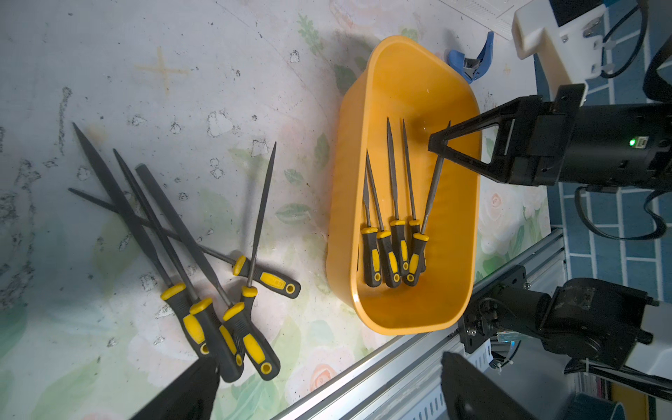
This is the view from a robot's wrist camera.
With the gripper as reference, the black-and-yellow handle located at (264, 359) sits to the left.
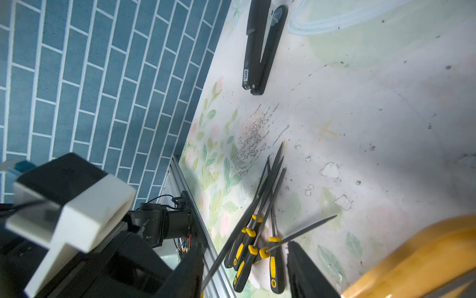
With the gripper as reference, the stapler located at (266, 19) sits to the right.
